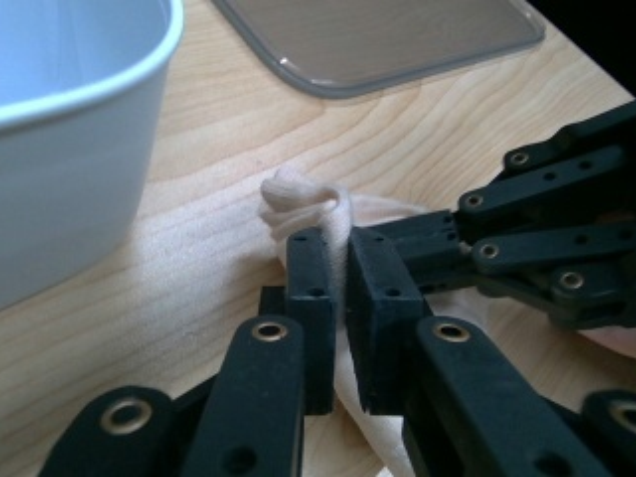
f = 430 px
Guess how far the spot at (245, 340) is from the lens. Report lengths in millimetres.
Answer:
about 66 millimetres
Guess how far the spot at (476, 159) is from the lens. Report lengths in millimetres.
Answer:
about 252 millimetres
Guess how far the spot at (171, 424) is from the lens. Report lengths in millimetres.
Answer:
about 55 millimetres
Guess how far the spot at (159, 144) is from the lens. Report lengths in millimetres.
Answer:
about 167 millimetres
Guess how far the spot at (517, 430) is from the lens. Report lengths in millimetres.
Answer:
about 51 millimetres
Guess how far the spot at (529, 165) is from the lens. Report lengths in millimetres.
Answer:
about 145 millimetres
